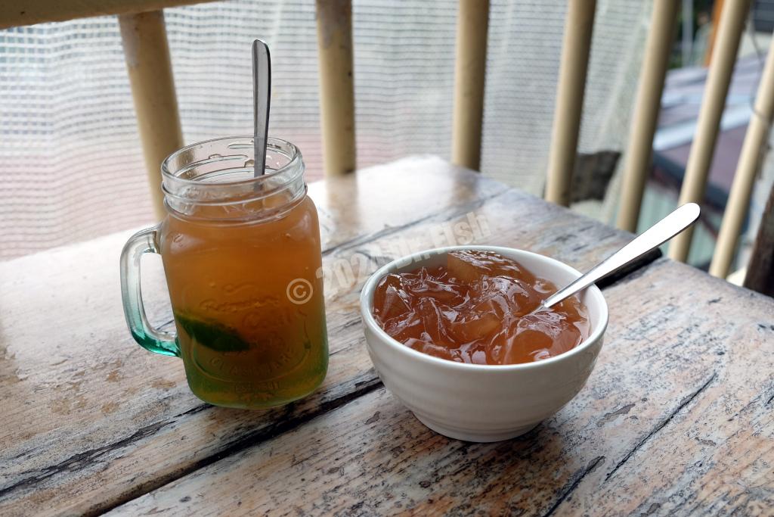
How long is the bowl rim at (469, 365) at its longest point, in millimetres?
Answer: Roughly 120 mm at its longest.
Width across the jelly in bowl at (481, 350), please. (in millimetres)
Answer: Best guess: 114 mm.
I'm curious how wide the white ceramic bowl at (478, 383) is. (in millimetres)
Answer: Something like 105 mm.
